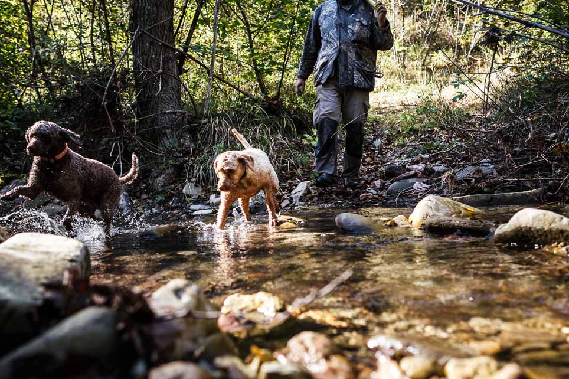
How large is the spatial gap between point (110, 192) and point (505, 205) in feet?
16.9

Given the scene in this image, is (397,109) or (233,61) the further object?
(397,109)

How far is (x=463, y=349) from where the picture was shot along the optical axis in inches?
73.3

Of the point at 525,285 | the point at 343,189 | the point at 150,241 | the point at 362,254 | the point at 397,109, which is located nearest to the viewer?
the point at 525,285

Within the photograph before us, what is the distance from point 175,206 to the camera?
7364 mm

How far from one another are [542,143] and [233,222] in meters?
4.08

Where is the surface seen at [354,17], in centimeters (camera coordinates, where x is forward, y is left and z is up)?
(678, -108, 267)

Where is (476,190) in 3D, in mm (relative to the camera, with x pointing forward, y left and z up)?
(6087, -2622, -18)

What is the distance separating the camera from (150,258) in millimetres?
3948

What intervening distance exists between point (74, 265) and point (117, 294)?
681mm

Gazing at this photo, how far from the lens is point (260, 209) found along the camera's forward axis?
23.3 ft

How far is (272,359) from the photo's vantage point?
1.84 meters

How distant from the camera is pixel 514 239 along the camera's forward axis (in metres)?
3.49

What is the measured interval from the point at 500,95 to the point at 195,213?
5188 mm

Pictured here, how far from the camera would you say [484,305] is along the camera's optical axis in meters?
2.30

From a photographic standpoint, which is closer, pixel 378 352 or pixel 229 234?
pixel 378 352

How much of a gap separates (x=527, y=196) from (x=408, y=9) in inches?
600

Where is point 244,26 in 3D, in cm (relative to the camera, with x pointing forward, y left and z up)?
(959, 90, 361)

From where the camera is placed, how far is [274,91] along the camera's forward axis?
10113 mm

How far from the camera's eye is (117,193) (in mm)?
5995

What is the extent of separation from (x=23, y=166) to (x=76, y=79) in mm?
1916

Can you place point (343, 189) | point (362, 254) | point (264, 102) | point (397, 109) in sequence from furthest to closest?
point (397, 109), point (264, 102), point (343, 189), point (362, 254)
